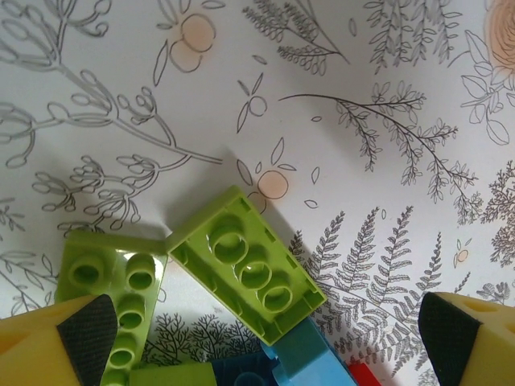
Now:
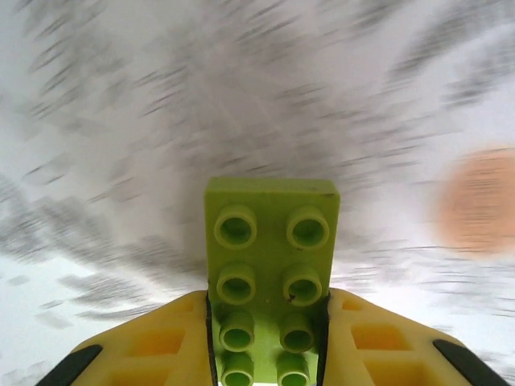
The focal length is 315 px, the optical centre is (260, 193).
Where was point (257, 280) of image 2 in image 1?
moved
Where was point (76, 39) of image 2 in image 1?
out of view
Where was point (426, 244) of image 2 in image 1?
[477, 32]
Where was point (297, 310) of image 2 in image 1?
moved
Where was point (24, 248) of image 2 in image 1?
out of view
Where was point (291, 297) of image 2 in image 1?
moved
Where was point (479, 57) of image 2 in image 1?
out of view
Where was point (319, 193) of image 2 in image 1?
moved
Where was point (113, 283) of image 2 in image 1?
out of view
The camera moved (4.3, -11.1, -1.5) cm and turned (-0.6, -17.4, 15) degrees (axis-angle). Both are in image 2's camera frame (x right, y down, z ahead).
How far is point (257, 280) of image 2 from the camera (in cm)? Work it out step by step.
In image 1: it moved, so can't triangulate
Estimated depth ≈ 8.2 cm
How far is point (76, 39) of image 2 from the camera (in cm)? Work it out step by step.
In image 1: out of view, so can't triangulate
Estimated depth ≈ 8.2 cm
